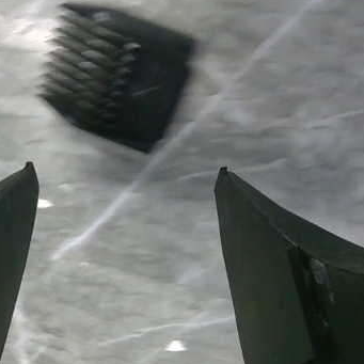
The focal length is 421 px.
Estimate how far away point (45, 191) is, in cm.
19.2
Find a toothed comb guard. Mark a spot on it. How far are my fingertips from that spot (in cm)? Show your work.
Where the fingertips would meet: pixel (125, 180), depth ~ 14.9 cm
Toothed comb guard: pixel (117, 76), depth ~ 15.8 cm
Ahead = object depth - fingertip depth = 15.8 - 14.9 = 0.9 cm
Right of the fingertips ~ -0.4 cm
Down from the fingertips ~ -3.8 cm
Total distance = sqrt(ahead**2 + right**2 + down**2) = sqrt(0.9**2 + (-0.4)**2 + (-3.8)**2) = 3.9 cm
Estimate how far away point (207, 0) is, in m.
0.150
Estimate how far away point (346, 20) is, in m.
0.147
